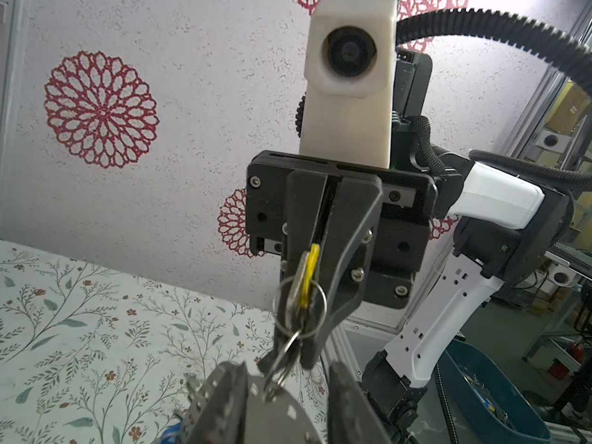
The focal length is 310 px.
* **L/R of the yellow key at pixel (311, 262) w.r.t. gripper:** Right.
